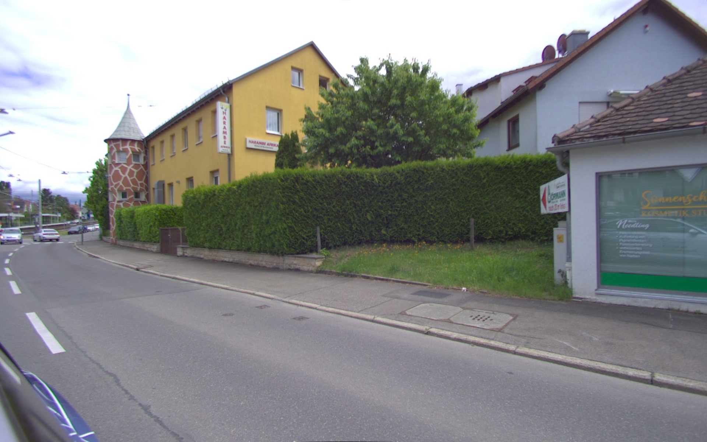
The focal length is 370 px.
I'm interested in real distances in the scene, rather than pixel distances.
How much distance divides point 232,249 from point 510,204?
9.39m

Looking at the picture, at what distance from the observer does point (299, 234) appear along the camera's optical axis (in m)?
10.9

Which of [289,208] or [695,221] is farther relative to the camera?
[289,208]

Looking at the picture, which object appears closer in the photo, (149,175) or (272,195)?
(272,195)

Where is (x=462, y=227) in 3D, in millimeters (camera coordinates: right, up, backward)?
(3311, -217, -10640)

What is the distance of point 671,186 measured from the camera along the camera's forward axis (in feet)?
18.2

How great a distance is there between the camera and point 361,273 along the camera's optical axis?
30.2 ft

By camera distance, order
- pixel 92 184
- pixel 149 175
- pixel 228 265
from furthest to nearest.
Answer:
1. pixel 92 184
2. pixel 149 175
3. pixel 228 265

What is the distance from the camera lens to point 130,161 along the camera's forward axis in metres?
29.3

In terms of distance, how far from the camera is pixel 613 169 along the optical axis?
5.87 meters

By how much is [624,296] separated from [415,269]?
421 cm

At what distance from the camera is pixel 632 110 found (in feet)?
19.6

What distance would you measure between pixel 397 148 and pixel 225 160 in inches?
427

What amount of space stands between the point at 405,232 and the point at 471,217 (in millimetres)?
1940

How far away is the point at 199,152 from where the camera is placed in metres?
22.2

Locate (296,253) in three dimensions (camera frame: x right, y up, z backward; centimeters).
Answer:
(-154, -98, -1099)

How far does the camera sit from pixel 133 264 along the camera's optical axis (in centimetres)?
1514

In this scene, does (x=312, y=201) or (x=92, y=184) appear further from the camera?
(x=92, y=184)

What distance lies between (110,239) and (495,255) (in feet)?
115

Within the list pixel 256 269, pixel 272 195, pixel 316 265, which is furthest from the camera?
pixel 256 269

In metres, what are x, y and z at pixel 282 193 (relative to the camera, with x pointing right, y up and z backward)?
(-1.92, 0.74, -10.85)

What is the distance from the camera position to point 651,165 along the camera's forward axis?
5529 mm

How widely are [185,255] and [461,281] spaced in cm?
1348
